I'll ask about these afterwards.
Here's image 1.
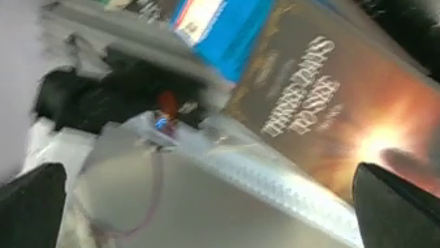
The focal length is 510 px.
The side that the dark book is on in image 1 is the right.
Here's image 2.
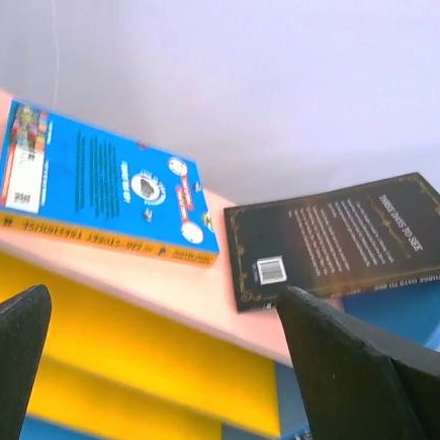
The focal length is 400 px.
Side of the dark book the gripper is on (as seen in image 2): left
